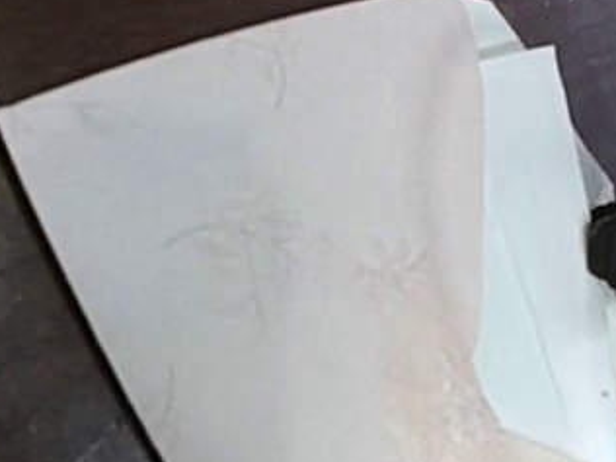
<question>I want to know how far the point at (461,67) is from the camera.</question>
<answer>15.0 centimeters</answer>
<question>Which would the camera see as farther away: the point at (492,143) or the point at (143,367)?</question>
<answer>the point at (492,143)</answer>
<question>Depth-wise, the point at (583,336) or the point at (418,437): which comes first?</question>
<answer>the point at (418,437)</answer>
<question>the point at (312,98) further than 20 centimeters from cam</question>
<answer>no</answer>
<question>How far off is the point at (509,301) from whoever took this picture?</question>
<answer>15.0 centimeters</answer>
